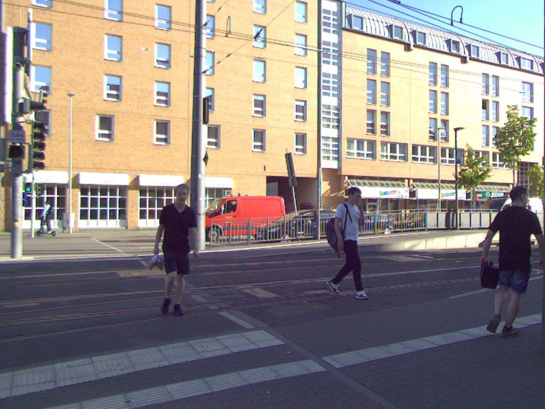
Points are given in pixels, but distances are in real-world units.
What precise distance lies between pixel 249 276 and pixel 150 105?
28.1 meters

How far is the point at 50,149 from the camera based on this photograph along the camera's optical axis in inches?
1269

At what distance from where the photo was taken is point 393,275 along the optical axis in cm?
921

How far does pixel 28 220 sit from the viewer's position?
31978 mm

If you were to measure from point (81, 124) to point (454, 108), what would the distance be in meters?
35.7

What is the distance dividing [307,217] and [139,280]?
11653 millimetres

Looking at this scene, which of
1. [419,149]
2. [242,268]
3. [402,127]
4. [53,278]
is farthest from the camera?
[419,149]

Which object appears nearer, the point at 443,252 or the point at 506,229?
the point at 506,229

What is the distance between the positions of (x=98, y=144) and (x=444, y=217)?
2398cm

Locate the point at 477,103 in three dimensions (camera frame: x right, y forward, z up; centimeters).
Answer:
(2244, 4909, 1064)

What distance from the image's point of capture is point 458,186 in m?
47.3

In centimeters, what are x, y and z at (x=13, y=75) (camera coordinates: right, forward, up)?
(-1654, 3138, 796)

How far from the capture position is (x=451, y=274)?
9.52 m

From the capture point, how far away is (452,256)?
1291 centimetres

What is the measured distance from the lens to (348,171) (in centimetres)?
4303

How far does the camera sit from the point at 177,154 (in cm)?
3572

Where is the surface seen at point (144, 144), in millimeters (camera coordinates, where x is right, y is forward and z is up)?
(-9165, 34708, 4197)

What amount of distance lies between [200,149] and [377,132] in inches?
1200

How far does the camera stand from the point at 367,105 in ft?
141

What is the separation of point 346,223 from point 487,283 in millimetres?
2788

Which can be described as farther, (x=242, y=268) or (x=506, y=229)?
(x=242, y=268)

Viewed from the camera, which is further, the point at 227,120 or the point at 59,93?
the point at 227,120

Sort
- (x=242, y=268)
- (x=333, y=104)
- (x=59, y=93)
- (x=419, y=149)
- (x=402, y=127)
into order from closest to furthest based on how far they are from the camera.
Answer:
1. (x=242, y=268)
2. (x=59, y=93)
3. (x=333, y=104)
4. (x=402, y=127)
5. (x=419, y=149)
